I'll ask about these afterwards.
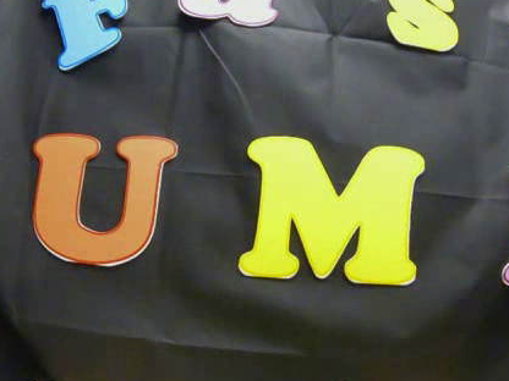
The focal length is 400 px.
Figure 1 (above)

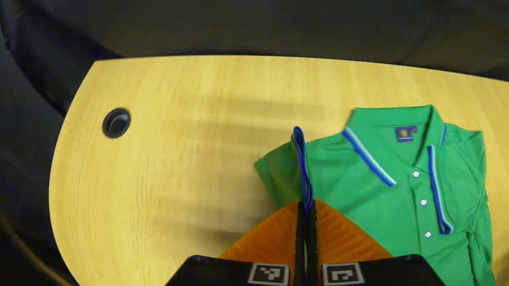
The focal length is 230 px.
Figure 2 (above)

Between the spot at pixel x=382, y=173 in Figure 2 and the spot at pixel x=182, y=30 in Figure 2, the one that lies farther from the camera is the spot at pixel x=182, y=30 in Figure 2.
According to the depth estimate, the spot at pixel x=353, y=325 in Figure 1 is 677 millimeters from the camera.
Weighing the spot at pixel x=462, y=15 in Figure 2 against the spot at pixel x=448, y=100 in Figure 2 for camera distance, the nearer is the spot at pixel x=462, y=15 in Figure 2.
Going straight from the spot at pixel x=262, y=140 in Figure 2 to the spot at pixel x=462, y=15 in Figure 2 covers 363 millimeters.
